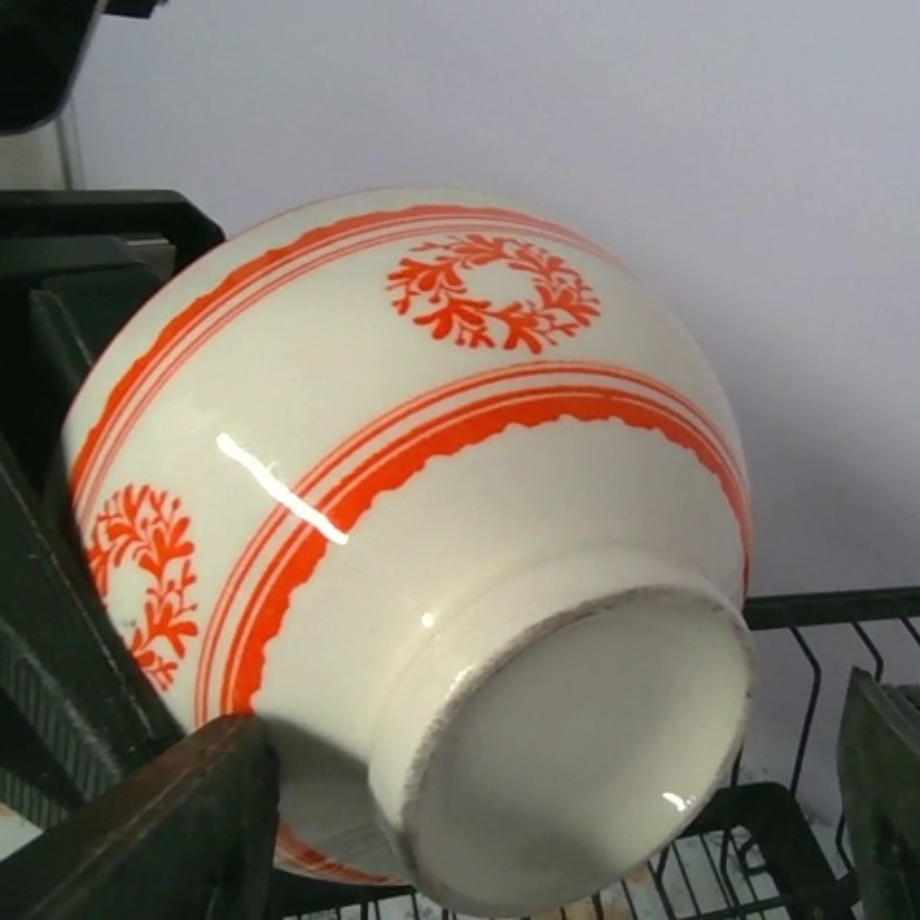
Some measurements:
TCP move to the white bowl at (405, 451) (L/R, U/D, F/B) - 0.02 m to the left, 0.04 m up, 0.01 m forward.
